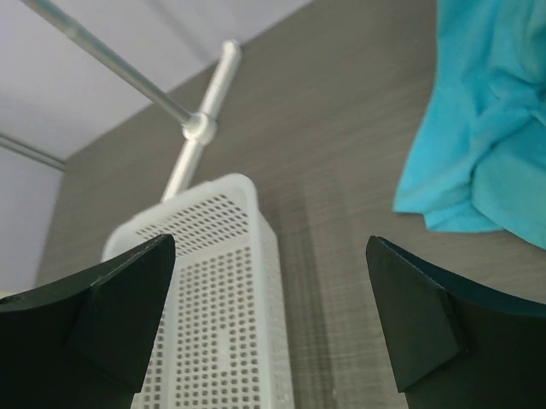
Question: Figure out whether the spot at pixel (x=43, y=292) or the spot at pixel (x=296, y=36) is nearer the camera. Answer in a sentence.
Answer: The spot at pixel (x=43, y=292) is the nearer one.

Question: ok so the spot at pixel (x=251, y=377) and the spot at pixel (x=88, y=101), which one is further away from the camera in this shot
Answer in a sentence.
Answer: That's the spot at pixel (x=88, y=101).

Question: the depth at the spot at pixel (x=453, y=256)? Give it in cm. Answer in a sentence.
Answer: Its depth is about 32.4 cm.

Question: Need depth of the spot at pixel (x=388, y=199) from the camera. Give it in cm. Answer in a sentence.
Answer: It's about 38.0 cm away.

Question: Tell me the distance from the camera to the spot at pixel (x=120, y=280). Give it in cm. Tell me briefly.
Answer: Approximately 9.9 cm.

